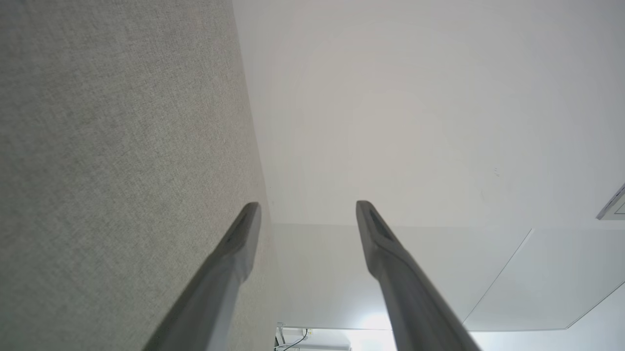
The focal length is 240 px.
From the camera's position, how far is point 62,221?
0.113m

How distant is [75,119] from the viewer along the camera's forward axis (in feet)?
0.384

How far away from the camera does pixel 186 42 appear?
0.207 metres

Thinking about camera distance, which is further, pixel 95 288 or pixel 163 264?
pixel 163 264

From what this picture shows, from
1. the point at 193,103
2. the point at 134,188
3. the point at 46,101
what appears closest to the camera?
the point at 46,101

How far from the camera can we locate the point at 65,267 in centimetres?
11.4

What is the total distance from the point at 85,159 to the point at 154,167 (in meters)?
0.047

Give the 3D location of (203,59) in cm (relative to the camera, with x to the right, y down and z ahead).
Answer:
(-10.9, -11.0, 23.7)

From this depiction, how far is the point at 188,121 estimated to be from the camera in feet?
0.679

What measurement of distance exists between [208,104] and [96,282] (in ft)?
0.576

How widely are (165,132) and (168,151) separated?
1.5cm

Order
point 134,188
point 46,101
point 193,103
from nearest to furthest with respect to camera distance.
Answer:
1. point 46,101
2. point 134,188
3. point 193,103

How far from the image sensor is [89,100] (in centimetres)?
12.4

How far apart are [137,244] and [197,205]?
0.064 m

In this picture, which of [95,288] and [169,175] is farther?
[169,175]

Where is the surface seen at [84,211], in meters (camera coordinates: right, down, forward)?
(-0.122, 0.023, 0.123)

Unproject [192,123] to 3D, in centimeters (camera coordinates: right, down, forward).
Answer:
(-10.7, -4.1, 21.3)

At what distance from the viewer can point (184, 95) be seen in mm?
203

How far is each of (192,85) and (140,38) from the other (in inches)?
2.40

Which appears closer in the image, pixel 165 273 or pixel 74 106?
pixel 74 106

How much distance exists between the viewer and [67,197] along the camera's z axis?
0.377 feet

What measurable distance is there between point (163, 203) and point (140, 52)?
0.349 feet

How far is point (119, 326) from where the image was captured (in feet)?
0.466
